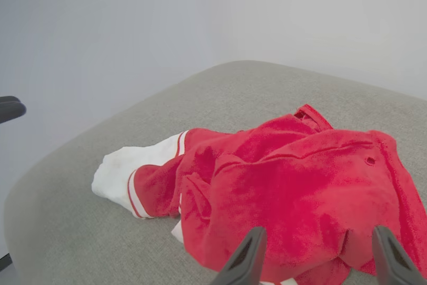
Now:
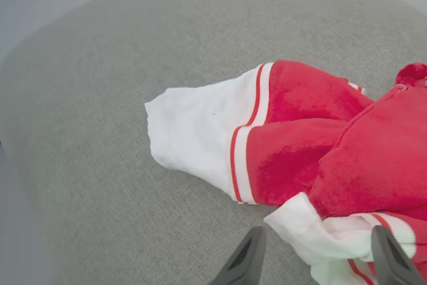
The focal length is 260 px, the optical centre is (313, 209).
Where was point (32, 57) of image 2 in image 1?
[44, 173]
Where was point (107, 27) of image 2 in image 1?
[111, 140]
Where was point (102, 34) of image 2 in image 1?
[107, 146]
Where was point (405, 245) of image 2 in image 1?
hidden
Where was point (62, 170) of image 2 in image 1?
[67, 262]
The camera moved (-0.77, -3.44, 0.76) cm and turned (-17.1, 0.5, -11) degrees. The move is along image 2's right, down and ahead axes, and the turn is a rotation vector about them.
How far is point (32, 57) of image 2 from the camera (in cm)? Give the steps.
Match in image 1: (44, 173)
Lens distortion: too large to triangulate
Depth by eye ≈ 31.5 cm
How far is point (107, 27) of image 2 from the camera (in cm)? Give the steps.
Match in image 1: (111, 140)
Lens distortion: too large to triangulate
Depth by eye ≈ 31.7 cm
